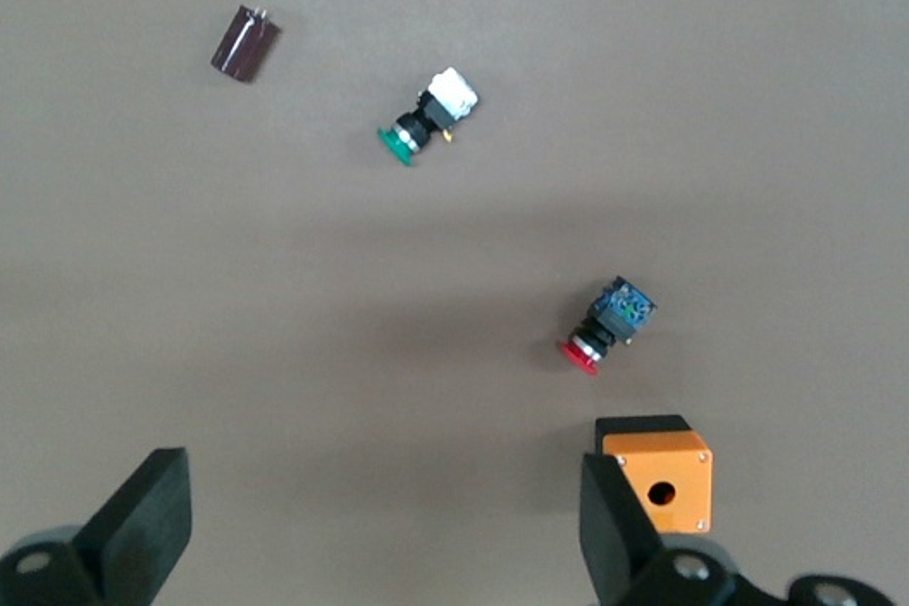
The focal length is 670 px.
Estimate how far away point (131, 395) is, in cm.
57.5
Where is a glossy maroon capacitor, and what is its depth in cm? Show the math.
Pixel: (252, 33)
Edges: (230, 74), (264, 10)
Size in the image = √((264 - 230)² + (74 - 10)²) = 72 px
Real size ≈ 5.4 cm
Depth = focal length · real size / size in the image = 670 · 5.4 / 72 = 50.3 cm
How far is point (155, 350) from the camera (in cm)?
56.8
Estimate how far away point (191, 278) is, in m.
0.556
